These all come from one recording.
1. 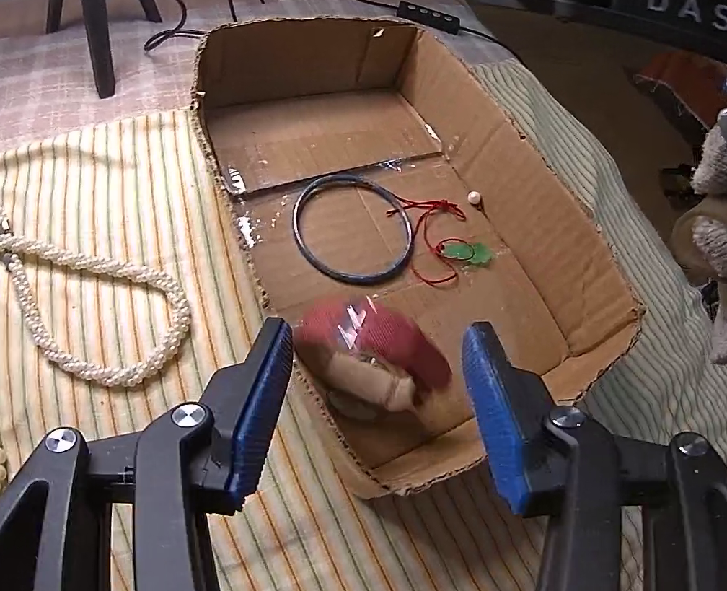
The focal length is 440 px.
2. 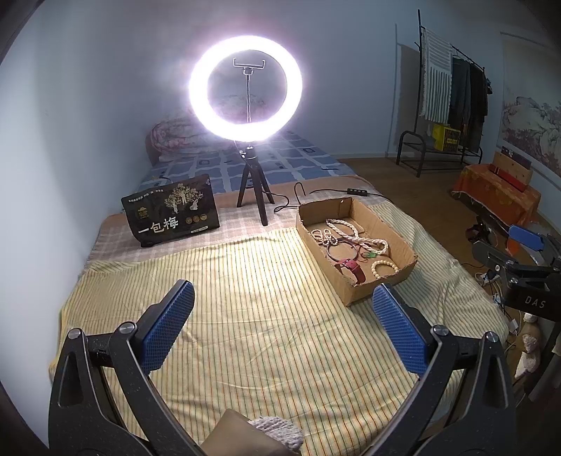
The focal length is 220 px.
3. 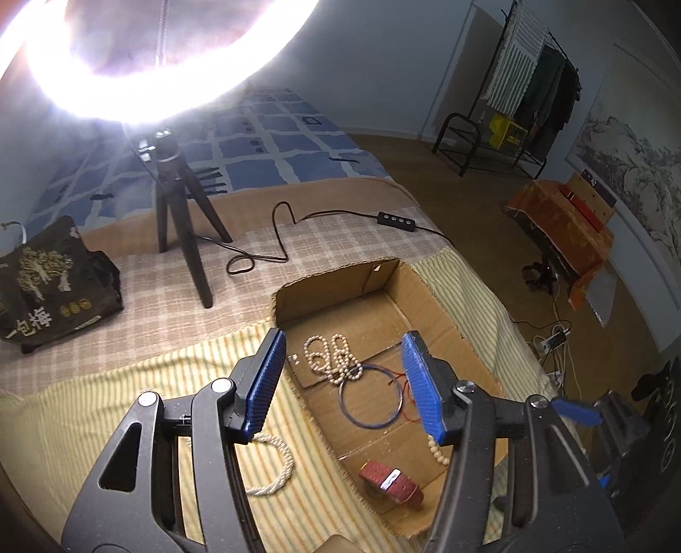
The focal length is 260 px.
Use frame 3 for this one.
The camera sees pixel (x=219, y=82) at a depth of one hundred sixty-one millimetres.
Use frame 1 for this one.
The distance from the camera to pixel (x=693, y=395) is two hundred sixty-eight millimetres.
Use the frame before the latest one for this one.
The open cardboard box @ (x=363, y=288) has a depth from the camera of three hundred twenty-five millimetres.
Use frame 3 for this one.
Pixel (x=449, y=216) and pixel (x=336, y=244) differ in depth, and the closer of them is pixel (x=336, y=244).
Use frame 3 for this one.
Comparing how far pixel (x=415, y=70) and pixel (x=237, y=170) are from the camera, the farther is pixel (x=415, y=70).
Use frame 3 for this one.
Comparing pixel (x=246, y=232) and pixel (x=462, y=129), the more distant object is pixel (x=462, y=129).
